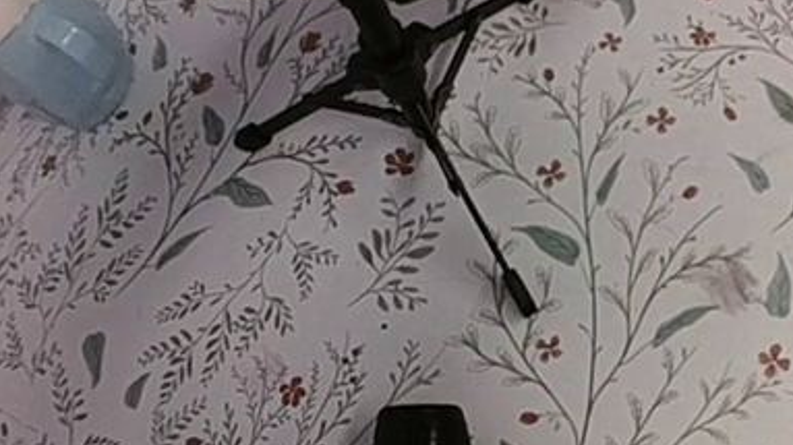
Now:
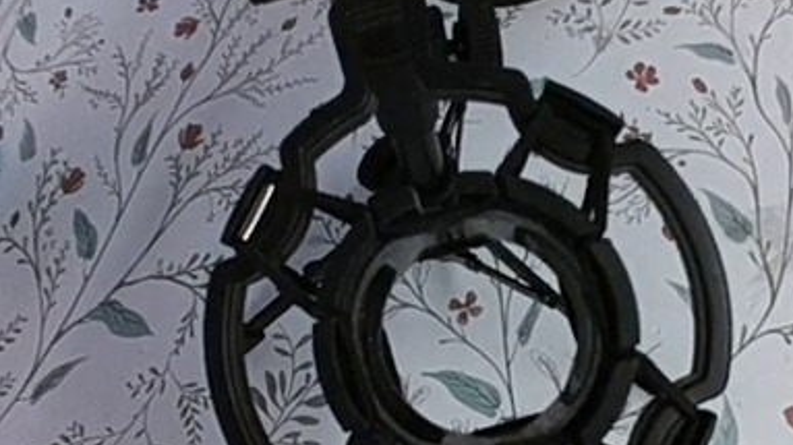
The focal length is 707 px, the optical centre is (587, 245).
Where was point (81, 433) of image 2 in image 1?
[202, 291]
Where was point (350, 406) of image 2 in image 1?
moved
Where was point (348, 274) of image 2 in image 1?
moved
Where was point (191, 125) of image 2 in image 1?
[311, 33]
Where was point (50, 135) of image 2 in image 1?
[181, 48]
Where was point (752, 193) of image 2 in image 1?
out of view
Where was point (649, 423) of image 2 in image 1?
moved
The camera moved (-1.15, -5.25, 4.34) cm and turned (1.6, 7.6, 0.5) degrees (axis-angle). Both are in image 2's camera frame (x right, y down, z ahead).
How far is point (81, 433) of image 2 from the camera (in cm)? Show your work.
Same point in image 1: (202, 291)
Lens distortion: too large to triangulate
Estimated depth: about 26.3 cm
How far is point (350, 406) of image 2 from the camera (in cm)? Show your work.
Same point in image 1: it moved, so can't triangulate
Estimated depth: about 12.3 cm
